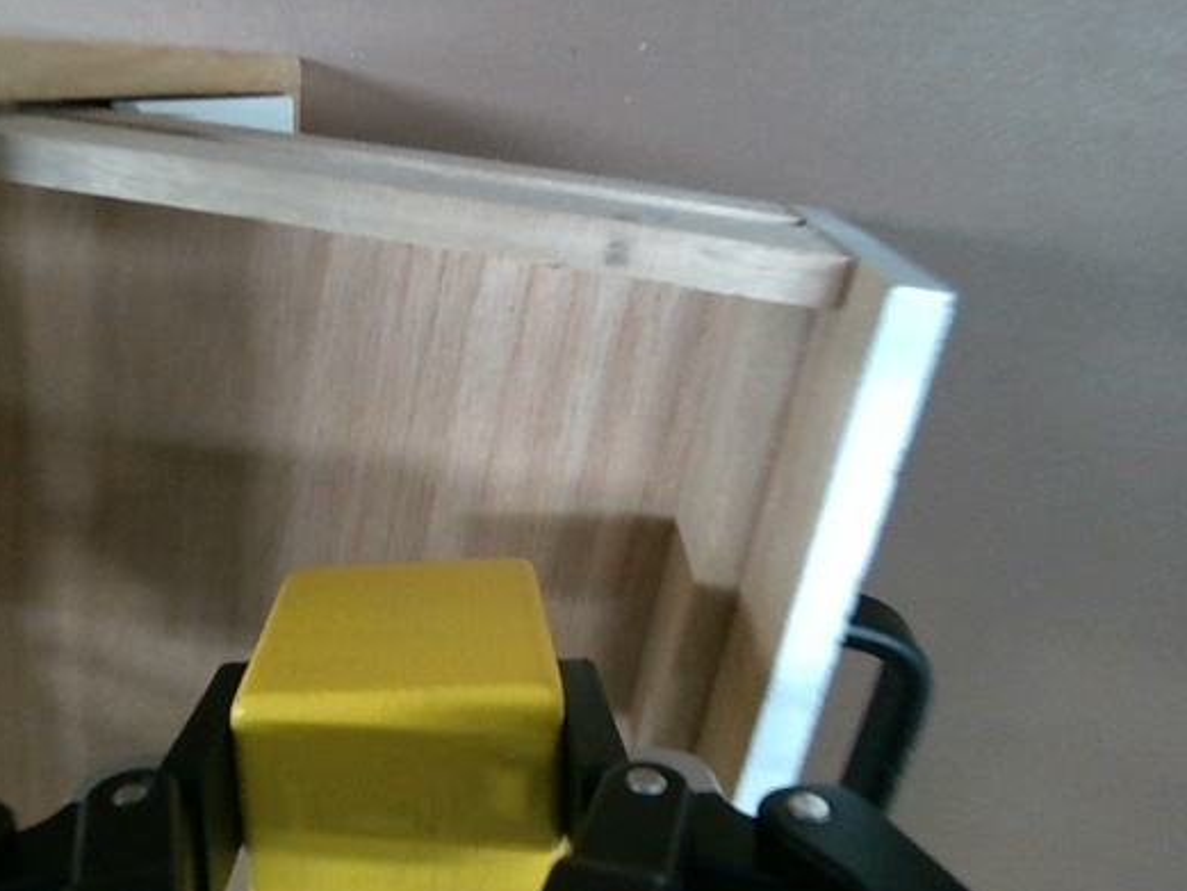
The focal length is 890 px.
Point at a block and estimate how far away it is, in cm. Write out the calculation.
Pixel: (397, 709)
Edges: (239, 751), (557, 738)
Apparent span = √((557 - 239)² + (751 - 738)²) = 318 px
Physical span ≈ 4.7 cm
Depth = focal length × physical span / apparent span = 890 × 4.7 / 318 = 13.2 cm
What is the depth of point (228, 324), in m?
0.189
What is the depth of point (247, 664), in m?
0.141
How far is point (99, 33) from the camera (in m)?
0.328
